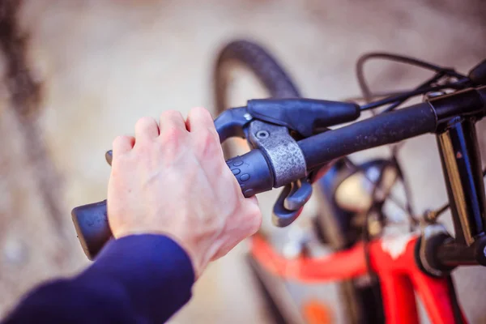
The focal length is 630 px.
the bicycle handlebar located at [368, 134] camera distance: 452 millimetres
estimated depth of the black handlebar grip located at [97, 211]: 405 millimetres
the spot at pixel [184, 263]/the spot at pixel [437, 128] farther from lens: the spot at pixel [437, 128]
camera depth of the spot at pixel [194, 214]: 399 millimetres
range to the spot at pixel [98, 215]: 404 millimetres
